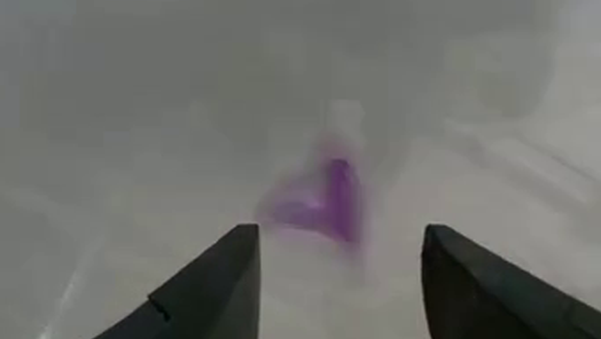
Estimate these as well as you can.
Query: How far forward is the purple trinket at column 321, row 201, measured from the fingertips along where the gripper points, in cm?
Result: It's 2.1cm.
